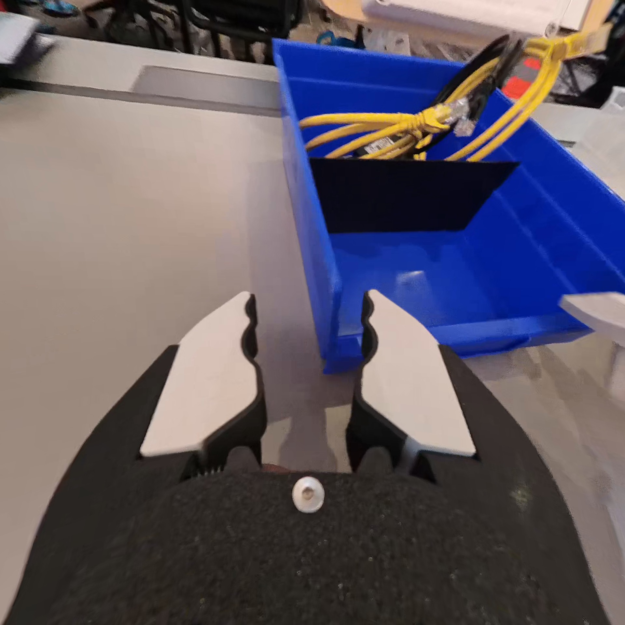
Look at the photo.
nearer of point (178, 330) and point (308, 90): point (178, 330)
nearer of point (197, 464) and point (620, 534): point (197, 464)
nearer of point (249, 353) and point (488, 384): point (249, 353)
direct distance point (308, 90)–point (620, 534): 43.3 cm
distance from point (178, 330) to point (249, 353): 12.2 cm
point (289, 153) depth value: 22.2 cm
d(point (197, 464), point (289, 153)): 23.4 cm
